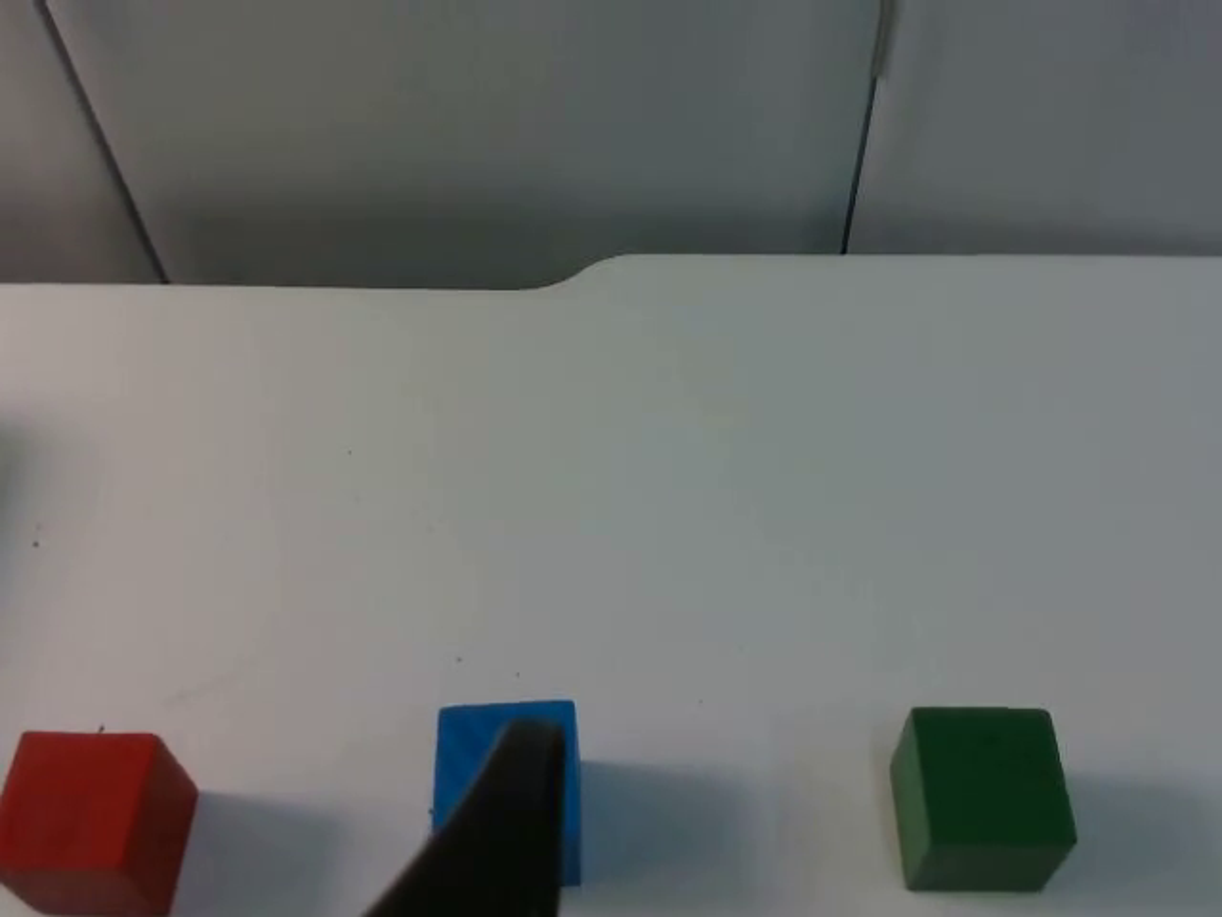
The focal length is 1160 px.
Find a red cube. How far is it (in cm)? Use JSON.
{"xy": [90, 818], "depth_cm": 40.4}
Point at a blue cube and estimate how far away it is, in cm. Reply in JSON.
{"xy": [464, 744], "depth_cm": 41.4}
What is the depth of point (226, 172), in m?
0.66
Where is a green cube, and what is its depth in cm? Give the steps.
Location: (984, 797)
Edge pixels: (892, 799), (1070, 799)
Apparent size = 1070 - 892 = 178 px
Real size ≈ 6.5 cm
Depth = focal length · real size / apparent size = 1160 · 6.5 / 178 = 42.4 cm
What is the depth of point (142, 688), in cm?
49.3
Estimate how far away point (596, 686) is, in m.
0.49
